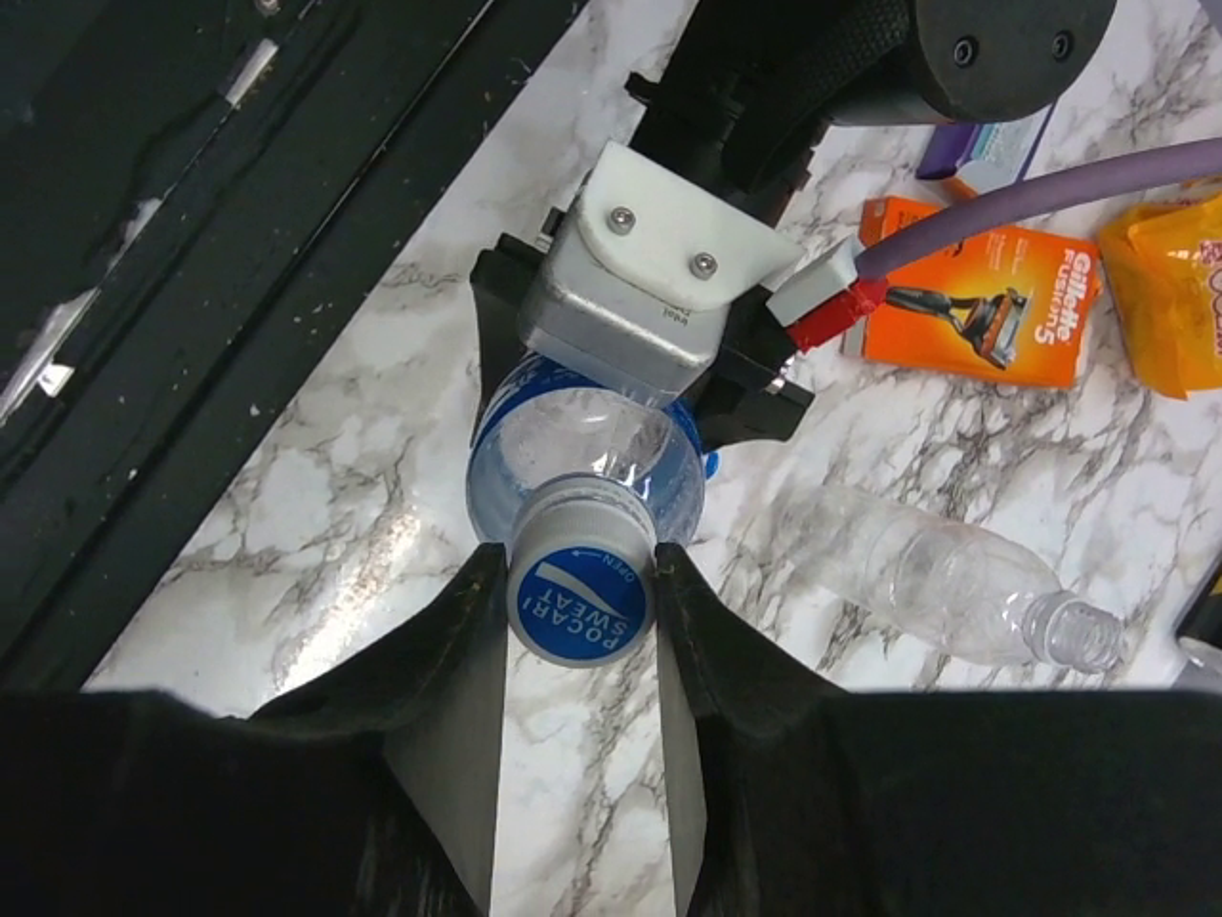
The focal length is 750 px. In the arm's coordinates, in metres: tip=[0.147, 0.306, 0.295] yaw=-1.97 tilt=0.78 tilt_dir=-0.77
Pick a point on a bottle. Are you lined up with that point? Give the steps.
Bottle: pixel (583, 476)
Where the gripper would land if it went straight down: (585, 561)
Offset right in the picture: about 0.001 m
Offset up in the picture: about 0.016 m
Picture right, in the arm's axes = (cos(yaw), sin(yaw)) = (cos(-1.97), sin(-1.97)) = (-0.389, -0.921)
Picture up, in the arm's axes = (-sin(yaw), cos(yaw)) = (0.921, -0.389)
Move = offset right * picture right + offset up * picture up = 0.001 * (-0.389, -0.921) + 0.016 * (0.921, -0.389) = (0.014, -0.007) m
New position = tip + move = (0.147, 0.306) + (0.014, -0.007) = (0.161, 0.299) m
Distance to move = sqrt(0.014^2 + (-0.007)^2) = 0.016 m
Lined up (within 0.02 m)? 0.016 < 0.02, so yes
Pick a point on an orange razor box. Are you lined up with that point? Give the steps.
Orange razor box: pixel (995, 306)
Where the gripper would land if it went straight down: (585, 561)
Offset right in the picture: about 0.361 m
Offset up in the picture: about 0.065 m
Picture right, in the arm's axes = (cos(yaw), sin(yaw)) = (cos(-1.97), sin(-1.97)) = (-0.389, -0.921)
Picture up, in the arm's axes = (-sin(yaw), cos(yaw)) = (0.921, -0.389)
Move = offset right * picture right + offset up * picture up = 0.361 * (-0.389, -0.921) + 0.065 * (0.921, -0.389) = (-0.081, -0.358) m
New position = tip + move = (0.147, 0.306) + (-0.081, -0.358) = (0.066, -0.052) m
Distance to move = sqrt((-0.081)^2 + (-0.358)^2) = 0.367 m
Lined up (within 0.02 m)? 0.367 >= 0.02, so no
